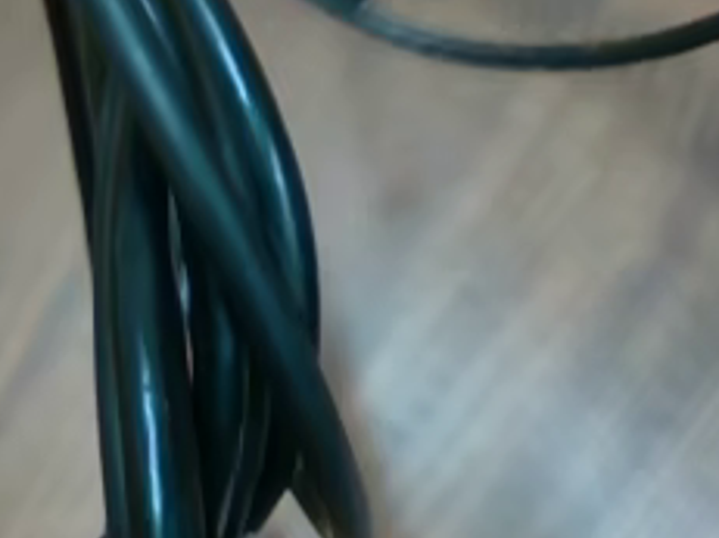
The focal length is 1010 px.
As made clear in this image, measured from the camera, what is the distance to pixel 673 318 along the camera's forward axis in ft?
1.053

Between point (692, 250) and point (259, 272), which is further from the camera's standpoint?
point (692, 250)

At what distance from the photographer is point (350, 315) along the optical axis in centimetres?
32.6

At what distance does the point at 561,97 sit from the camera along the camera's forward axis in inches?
13.41

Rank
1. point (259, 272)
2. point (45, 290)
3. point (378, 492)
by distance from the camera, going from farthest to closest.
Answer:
point (45, 290)
point (378, 492)
point (259, 272)

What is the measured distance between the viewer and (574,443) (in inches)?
12.33

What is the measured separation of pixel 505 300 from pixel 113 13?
25.5 cm

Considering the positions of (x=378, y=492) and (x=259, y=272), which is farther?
(x=378, y=492)

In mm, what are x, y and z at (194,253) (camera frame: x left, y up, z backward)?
(14, 1, -83)

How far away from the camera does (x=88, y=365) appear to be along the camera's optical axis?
0.326m

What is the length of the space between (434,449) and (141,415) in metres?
0.243

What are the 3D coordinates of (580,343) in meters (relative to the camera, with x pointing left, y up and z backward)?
(-0.065, -0.022, -0.320)

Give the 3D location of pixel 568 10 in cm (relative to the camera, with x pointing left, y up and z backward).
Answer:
(-6.8, 8.6, -34.9)

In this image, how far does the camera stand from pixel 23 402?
1.062 ft

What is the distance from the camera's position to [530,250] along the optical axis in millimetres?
328

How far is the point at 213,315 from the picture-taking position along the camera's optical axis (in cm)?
8.6

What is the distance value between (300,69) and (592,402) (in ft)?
0.469

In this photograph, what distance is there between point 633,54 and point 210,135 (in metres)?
0.287

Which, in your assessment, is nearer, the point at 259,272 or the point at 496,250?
the point at 259,272

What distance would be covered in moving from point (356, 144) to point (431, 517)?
0.398 ft

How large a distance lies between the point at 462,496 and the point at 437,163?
0.105 meters

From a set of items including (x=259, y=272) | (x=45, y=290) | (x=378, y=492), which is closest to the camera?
(x=259, y=272)

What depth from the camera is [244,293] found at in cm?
8.3
